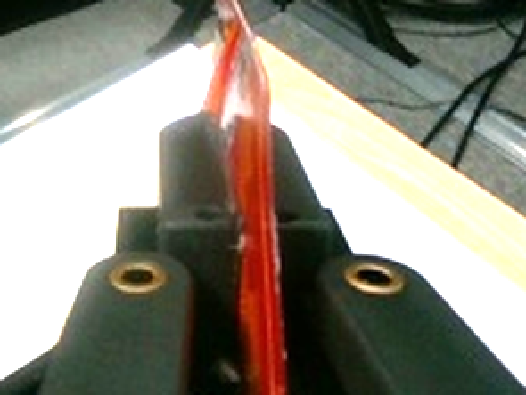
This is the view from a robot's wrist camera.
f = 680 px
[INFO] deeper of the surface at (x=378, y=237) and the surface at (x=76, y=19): surface at (x=76, y=19)
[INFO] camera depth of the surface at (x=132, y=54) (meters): 1.53
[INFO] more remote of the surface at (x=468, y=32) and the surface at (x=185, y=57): surface at (x=468, y=32)
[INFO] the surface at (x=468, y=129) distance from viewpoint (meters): 1.38
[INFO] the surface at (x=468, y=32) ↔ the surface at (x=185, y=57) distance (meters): 1.17
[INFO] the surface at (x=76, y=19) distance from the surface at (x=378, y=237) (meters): 1.33
